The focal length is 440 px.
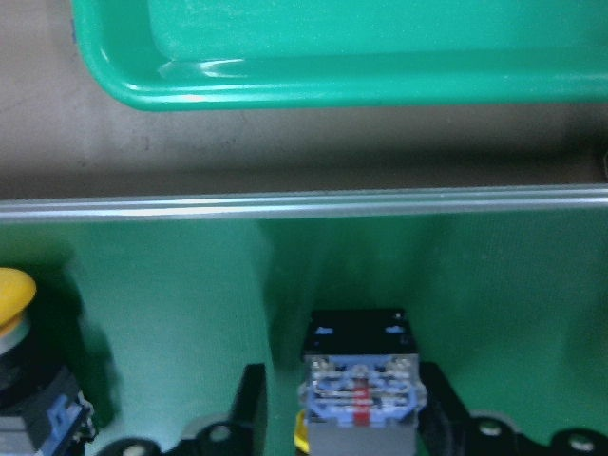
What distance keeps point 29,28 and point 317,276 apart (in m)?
0.173

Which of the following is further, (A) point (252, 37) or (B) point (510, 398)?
(A) point (252, 37)

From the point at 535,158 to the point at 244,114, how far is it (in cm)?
13.3

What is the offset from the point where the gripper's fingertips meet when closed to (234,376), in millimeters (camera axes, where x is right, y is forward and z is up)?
(-38, 2, 3)

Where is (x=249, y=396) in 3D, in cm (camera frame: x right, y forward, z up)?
(-1.7, 13.2, -5.0)

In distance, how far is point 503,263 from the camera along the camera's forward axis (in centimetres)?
14.4

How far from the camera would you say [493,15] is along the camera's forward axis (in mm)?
179

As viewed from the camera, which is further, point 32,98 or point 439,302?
point 32,98

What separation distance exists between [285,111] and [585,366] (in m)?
0.154

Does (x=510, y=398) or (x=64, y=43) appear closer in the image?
(x=510, y=398)

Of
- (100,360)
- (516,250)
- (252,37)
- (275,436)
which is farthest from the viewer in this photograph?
(252,37)

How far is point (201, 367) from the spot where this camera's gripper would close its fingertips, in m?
0.050

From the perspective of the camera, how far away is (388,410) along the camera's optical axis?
12.0 centimetres

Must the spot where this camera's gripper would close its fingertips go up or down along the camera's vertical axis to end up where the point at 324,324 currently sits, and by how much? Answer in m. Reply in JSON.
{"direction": "up", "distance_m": 0.026}

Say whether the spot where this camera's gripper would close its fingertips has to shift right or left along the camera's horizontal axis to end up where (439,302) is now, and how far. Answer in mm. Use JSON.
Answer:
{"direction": "right", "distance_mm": 33}

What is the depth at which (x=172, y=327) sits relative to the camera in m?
0.158

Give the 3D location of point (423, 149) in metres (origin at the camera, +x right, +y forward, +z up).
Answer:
(0.053, 0.201, 0.036)

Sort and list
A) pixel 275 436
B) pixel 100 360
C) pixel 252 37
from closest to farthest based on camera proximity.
1. pixel 275 436
2. pixel 100 360
3. pixel 252 37

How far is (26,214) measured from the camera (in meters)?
0.149

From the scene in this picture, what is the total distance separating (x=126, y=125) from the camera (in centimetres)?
20.7

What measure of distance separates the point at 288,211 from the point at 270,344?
0.162 ft

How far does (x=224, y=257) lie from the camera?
0.488 ft

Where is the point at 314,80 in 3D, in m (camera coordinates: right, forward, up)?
(0.003, 0.169, 0.056)

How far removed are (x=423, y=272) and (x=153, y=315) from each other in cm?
9.5

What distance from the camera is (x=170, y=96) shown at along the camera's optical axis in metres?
0.174

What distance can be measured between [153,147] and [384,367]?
0.483ft

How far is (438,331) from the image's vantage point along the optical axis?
15.2 centimetres
